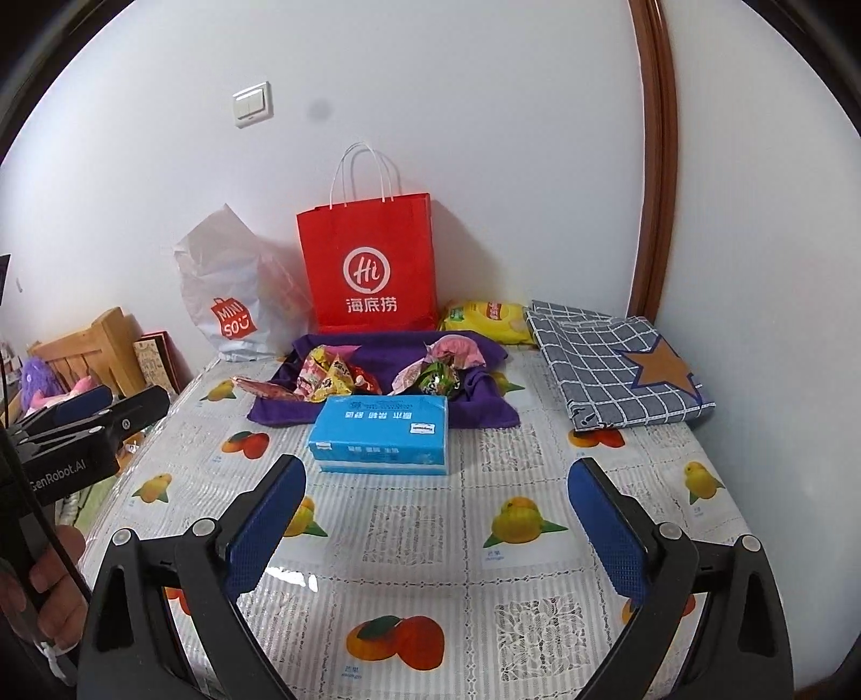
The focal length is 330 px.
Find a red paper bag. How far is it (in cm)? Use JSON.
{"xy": [369, 251], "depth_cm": 52.9}
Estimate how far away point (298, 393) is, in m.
0.50
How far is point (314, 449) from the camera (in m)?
0.35
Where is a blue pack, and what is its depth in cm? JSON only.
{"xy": [357, 433], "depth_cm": 35.3}
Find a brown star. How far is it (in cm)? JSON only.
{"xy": [659, 363], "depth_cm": 48.9}
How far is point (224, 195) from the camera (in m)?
0.54
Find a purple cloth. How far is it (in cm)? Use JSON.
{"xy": [383, 353], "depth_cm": 59.6}
